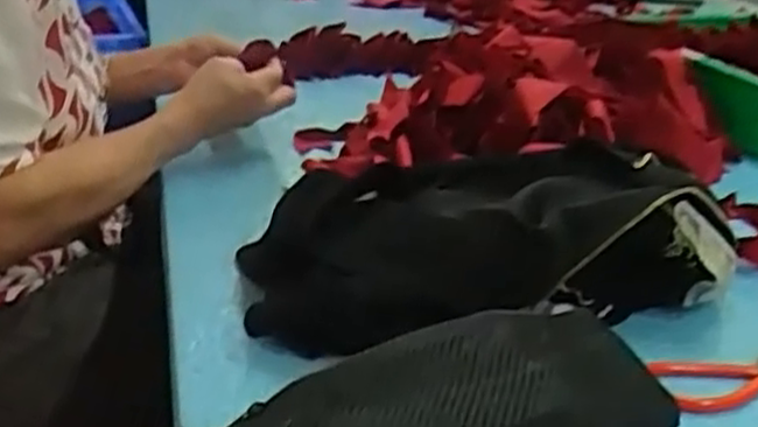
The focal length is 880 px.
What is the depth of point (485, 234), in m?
0.594
